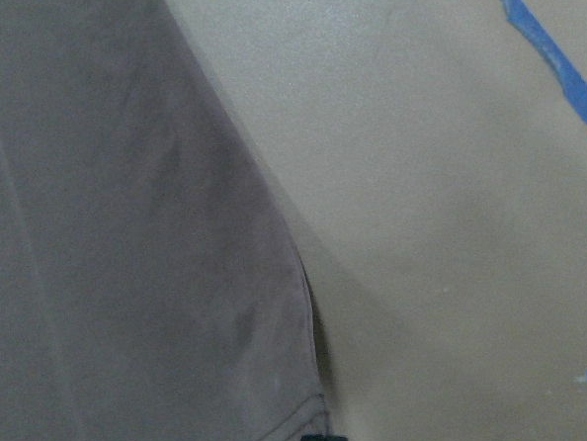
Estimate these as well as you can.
Input: Is the spot at column 163, row 136 less than 15 centimetres out from the lens? Reply YES or NO.
Output: NO.
Input: How far from the camera would you say the T-shirt near column 118, row 227 is?
Output: 23.3 centimetres.
Input: Need depth of the spot at column 239, row 73 from the camera.
Output: 22.9 centimetres.
Input: What depth does the camera see the spot at column 71, row 79 at?
Output: 25.2 centimetres.
